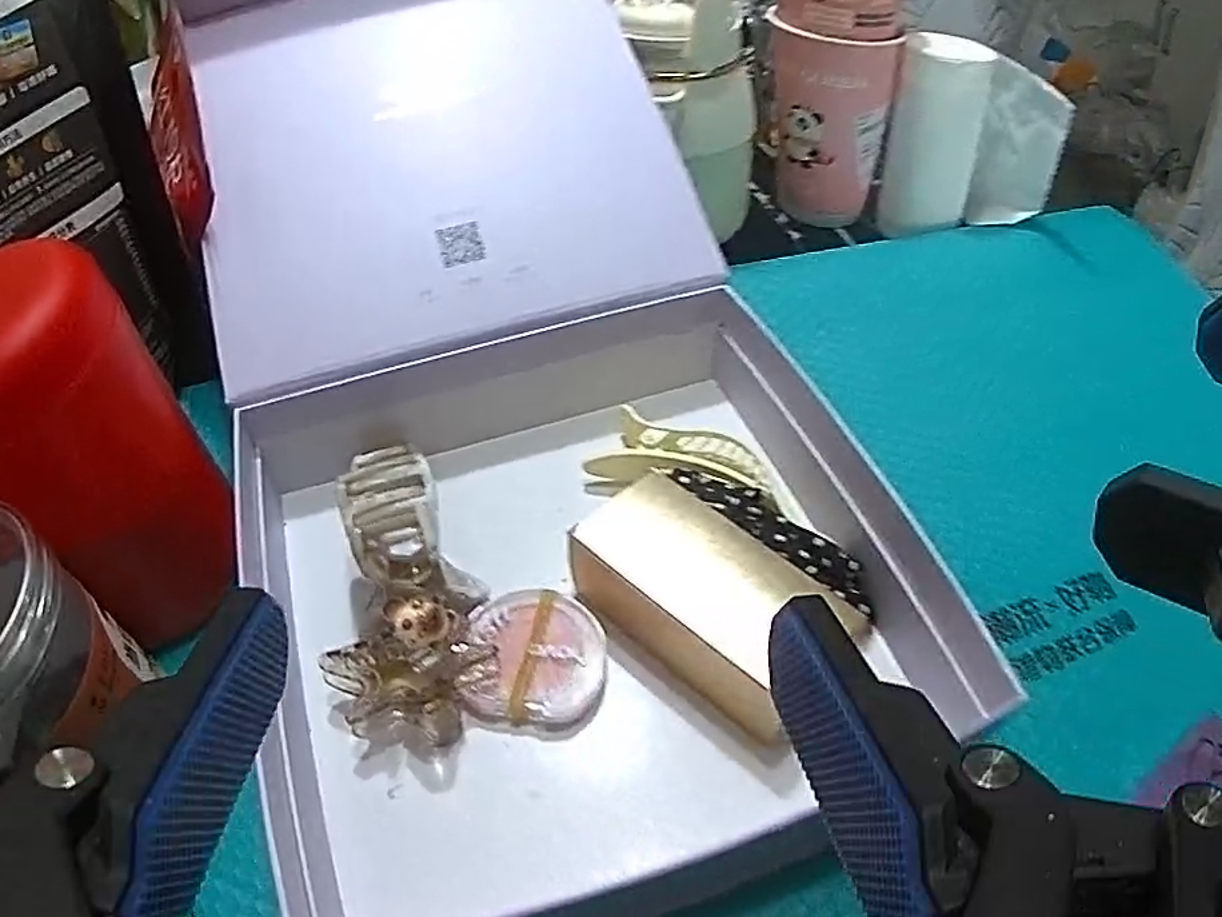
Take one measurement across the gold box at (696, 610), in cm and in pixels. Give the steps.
Real size ~ 5.4 cm
Edges: (658, 660), (753, 538)
Apparent size = sqrt((753 - 658)**2 + (660 - 538)**2) = 155 px
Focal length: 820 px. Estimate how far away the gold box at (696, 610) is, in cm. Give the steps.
Depth = focal length * real size / apparent size = 820 * 5.4 / 155 = 28.6 cm
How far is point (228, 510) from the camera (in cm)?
32.3
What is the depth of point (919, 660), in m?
0.254
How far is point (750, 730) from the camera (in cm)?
25.5
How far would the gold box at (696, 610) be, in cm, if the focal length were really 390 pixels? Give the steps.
Depth = focal length * real size / apparent size = 390 * 5.4 / 155 = 13.6 cm
